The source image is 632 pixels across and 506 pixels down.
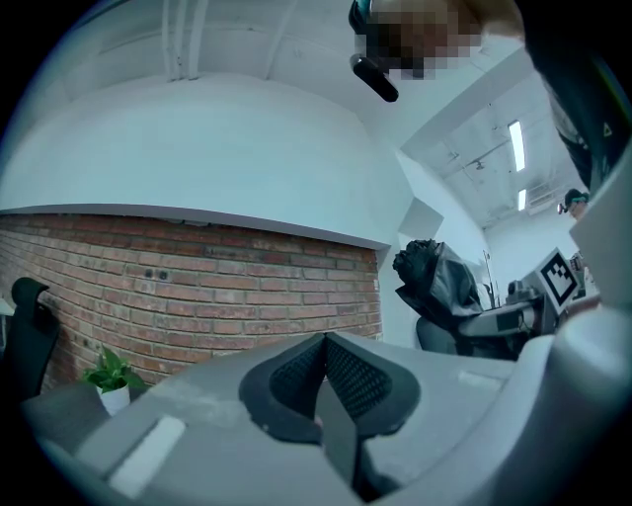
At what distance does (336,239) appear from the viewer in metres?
0.698

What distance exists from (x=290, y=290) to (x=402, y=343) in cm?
61.1

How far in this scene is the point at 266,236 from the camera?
2.084 ft

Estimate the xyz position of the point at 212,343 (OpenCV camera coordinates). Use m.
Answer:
(-0.386, 0.325, 0.429)

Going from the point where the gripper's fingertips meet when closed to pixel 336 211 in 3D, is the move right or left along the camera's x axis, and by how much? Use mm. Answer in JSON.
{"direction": "right", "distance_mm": 75}

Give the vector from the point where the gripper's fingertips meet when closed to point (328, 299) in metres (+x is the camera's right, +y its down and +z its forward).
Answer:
(0.038, 0.157, 0.564)

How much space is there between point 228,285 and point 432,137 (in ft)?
4.956

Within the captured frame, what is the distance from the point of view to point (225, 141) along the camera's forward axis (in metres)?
0.530

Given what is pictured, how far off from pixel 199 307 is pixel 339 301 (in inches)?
23.29

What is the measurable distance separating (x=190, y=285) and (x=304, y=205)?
55.7cm

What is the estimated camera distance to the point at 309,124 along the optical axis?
2.744ft

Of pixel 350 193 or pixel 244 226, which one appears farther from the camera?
pixel 350 193

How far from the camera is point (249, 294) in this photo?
1.780ft

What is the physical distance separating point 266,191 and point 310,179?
23.5 centimetres

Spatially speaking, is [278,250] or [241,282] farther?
[278,250]

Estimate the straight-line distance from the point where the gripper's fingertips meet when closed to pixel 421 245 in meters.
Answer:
0.185

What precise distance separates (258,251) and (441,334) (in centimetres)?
94.5

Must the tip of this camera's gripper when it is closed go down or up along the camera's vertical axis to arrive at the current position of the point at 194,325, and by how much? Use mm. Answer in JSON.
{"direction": "down", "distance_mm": 205}

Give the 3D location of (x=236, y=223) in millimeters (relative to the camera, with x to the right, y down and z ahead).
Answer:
(-316, -120, 527)

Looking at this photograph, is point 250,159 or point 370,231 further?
point 370,231

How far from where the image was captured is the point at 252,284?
558 mm

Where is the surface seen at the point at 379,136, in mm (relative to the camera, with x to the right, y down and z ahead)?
(522, -1008, 1019)

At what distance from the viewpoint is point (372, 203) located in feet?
2.700

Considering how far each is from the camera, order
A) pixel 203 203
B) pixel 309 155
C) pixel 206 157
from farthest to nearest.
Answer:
pixel 309 155 > pixel 206 157 > pixel 203 203

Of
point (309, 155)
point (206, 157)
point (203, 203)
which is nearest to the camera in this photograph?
point (203, 203)

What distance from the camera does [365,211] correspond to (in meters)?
0.769

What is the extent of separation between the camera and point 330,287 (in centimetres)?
69.7
